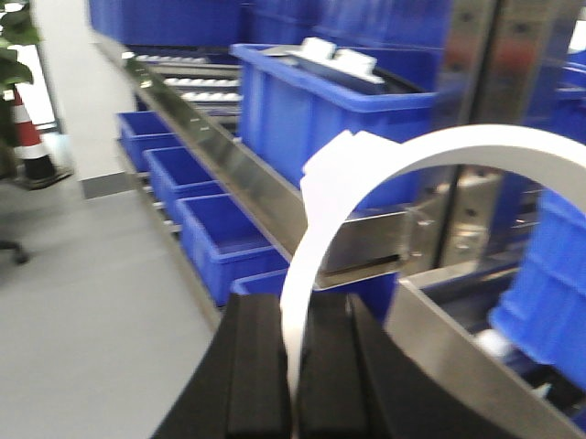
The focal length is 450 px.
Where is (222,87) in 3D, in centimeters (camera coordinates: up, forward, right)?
(29.9, 115.7, -17.7)

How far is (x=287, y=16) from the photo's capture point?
4.874 feet

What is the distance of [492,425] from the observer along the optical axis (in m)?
0.069

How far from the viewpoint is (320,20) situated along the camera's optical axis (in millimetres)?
1477

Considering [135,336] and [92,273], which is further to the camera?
[92,273]

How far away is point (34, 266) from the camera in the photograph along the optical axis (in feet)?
6.286

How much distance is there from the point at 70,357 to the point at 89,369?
0.317 ft

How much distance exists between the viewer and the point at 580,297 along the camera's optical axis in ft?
1.198

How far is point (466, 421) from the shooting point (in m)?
0.071

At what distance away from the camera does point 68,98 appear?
2.145 meters

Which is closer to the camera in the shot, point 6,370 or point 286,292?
point 286,292

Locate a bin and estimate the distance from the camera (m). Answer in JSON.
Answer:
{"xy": [302, 110], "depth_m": 0.636}

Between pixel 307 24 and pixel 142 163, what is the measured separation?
0.874 meters

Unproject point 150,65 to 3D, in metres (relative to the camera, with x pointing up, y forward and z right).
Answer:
(0.385, 1.259, -0.392)

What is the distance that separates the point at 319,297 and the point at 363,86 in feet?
1.801

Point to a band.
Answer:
[439,147]

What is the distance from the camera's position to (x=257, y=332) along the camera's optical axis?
96 mm

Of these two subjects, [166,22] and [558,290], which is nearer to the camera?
[558,290]

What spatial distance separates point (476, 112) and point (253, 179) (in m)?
0.338
